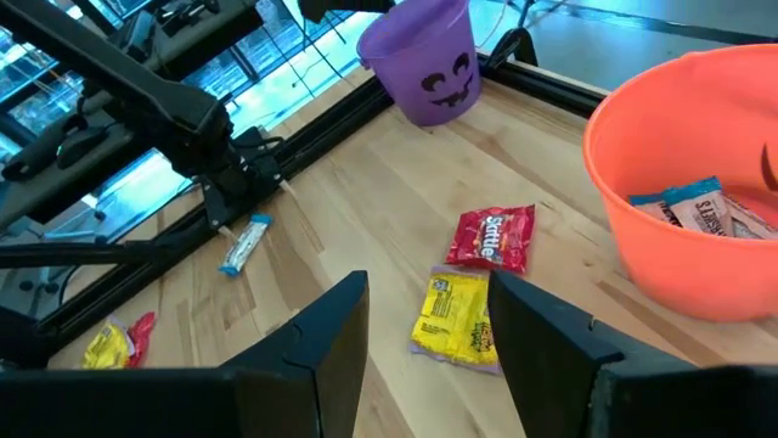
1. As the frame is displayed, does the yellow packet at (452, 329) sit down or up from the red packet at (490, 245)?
Down
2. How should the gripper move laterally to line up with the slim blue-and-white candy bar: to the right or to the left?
Left
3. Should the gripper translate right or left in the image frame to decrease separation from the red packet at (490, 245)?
Right
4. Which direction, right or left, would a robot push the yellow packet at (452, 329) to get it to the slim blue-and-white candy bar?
Left
